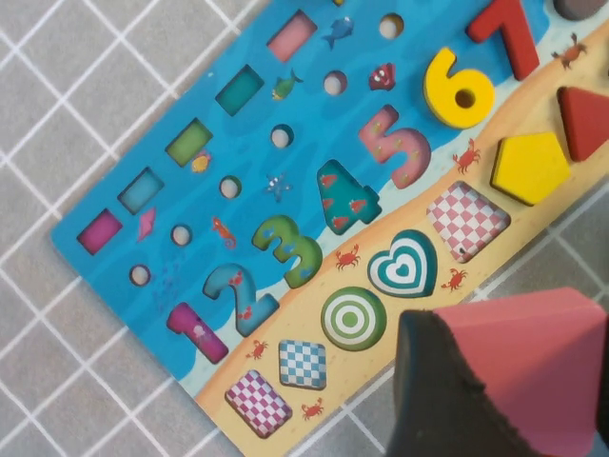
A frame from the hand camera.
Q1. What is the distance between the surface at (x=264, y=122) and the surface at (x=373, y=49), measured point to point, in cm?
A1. Around 6.6 cm.

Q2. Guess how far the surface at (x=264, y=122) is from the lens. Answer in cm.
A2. The camera is 30.2 cm from the surface at (x=264, y=122).

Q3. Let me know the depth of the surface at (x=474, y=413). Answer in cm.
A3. 7.4 cm from the camera.

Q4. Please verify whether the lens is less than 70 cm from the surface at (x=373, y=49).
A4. yes

